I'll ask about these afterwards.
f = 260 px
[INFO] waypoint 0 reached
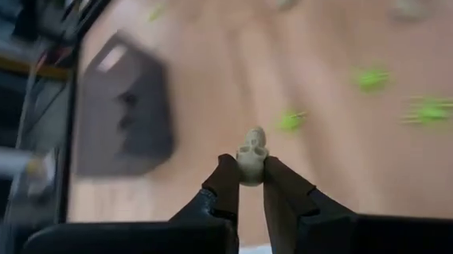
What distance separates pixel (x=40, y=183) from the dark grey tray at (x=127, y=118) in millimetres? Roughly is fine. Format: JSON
{"result_mm": 3077}
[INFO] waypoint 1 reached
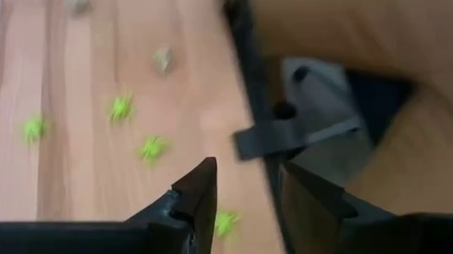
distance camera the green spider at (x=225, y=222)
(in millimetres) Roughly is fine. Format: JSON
{"result_mm": 200}
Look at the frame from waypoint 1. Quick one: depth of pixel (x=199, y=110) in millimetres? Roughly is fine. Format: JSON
{"result_mm": 232}
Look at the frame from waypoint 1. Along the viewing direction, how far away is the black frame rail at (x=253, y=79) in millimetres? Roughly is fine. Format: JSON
{"result_mm": 245}
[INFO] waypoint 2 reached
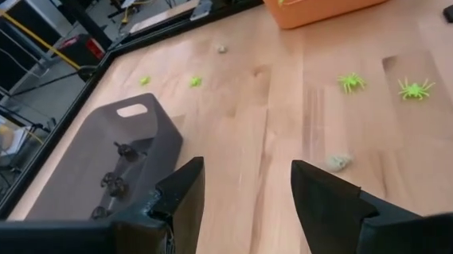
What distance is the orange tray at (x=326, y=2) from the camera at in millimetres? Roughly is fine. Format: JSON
{"result_mm": 387}
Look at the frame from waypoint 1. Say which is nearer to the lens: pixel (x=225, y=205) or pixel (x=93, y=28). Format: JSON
{"result": "pixel (x=225, y=205)"}
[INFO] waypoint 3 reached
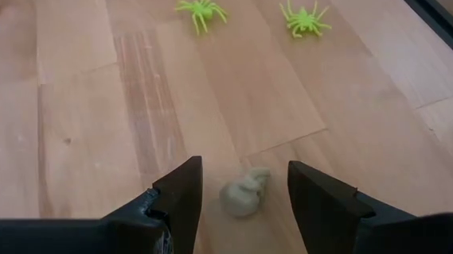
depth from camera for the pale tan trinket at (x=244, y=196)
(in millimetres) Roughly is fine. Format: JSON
{"result_mm": 115}
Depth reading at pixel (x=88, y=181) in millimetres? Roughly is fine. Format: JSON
{"result_mm": 119}
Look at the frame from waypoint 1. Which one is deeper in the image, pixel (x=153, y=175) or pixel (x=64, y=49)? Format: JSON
{"result": "pixel (x=64, y=49)"}
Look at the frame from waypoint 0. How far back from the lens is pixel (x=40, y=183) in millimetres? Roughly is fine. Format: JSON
{"result_mm": 2784}
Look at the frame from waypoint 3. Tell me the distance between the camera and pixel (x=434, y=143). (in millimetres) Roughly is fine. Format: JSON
{"result_mm": 124}
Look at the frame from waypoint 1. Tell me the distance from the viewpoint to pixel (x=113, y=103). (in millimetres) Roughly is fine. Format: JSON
{"result_mm": 232}
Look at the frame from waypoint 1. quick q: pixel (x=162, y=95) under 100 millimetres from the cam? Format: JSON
{"result": false}
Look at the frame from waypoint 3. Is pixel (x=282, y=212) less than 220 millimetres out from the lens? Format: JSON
{"result": true}
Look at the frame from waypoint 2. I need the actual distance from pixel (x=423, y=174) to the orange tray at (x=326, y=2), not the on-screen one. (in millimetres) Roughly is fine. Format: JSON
{"result_mm": 284}
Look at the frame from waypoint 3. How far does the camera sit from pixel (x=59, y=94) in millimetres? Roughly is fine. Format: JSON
{"result_mm": 142}
